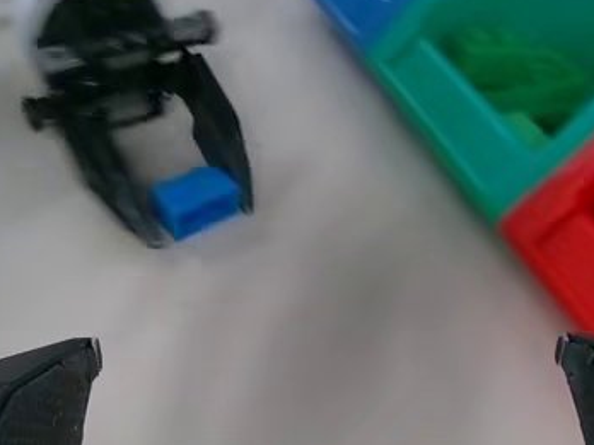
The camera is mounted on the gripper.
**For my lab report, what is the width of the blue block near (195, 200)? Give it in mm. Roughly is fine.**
Something like 23 mm.

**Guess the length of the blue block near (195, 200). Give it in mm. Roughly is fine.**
Approximately 33 mm.

